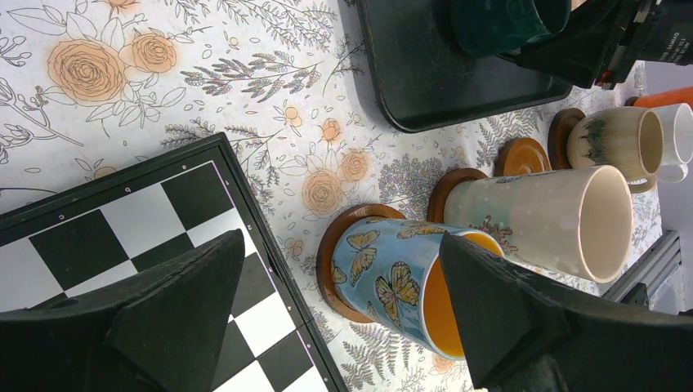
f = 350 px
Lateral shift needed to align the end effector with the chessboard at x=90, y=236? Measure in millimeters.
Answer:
149 millimeters to the left, approximately.
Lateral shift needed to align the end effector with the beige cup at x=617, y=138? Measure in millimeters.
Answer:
334 millimeters to the right, approximately.
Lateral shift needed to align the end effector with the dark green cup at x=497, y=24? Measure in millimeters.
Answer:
147 millimeters to the right, approximately.
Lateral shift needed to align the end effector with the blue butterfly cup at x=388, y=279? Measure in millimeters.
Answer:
28 millimeters to the right, approximately.
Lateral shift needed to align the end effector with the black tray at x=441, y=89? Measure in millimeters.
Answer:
102 millimeters to the right, approximately.
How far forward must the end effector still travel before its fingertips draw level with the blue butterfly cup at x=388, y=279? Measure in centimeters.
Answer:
2.5 centimeters forward.
